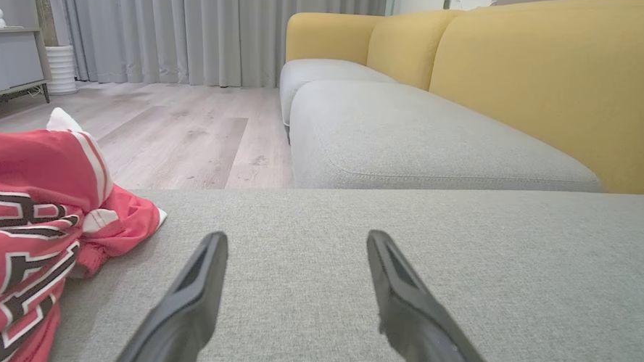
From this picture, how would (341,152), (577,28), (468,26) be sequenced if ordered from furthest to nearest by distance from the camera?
1. (468,26)
2. (577,28)
3. (341,152)

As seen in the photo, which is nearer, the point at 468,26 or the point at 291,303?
the point at 291,303

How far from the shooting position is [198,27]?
11.166 feet

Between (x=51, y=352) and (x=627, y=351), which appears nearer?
(x=51, y=352)

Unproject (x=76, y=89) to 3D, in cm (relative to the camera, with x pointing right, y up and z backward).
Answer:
(-204.8, 77.0, -285.7)

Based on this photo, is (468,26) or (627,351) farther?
(468,26)

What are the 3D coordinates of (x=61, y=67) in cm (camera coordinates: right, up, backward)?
(-204.9, 90.4, -268.7)

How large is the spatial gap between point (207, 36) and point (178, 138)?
1977 mm

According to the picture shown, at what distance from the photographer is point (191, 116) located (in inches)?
92.10

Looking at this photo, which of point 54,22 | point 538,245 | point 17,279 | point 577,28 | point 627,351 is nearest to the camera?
point 17,279

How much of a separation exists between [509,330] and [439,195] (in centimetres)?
23.9

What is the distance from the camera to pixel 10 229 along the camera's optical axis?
0.166m

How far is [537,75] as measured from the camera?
998mm

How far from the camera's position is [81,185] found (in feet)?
0.787

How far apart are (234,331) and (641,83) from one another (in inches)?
34.38

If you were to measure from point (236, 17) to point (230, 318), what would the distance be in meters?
3.660

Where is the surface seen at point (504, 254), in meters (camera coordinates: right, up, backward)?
(0.157, -0.064, -0.311)

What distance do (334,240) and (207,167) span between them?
1.294m

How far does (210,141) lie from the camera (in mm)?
1846

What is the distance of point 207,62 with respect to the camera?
3.518 meters

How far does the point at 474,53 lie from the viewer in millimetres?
1329

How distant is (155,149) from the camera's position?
167.6 cm

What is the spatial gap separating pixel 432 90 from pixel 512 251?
4.770ft
